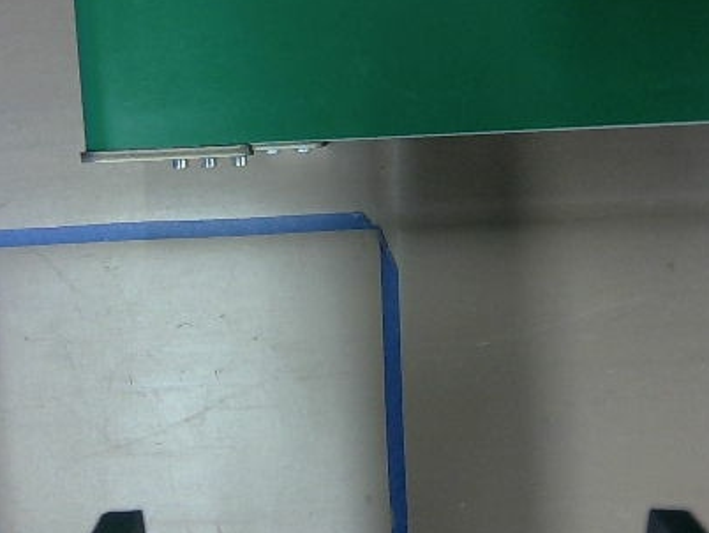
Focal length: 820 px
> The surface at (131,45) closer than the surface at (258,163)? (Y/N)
Y
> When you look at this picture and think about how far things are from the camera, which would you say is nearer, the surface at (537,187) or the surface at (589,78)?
The surface at (589,78).
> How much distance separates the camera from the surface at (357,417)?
Somewhere near 0.48m.
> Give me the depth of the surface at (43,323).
About 0.46m.
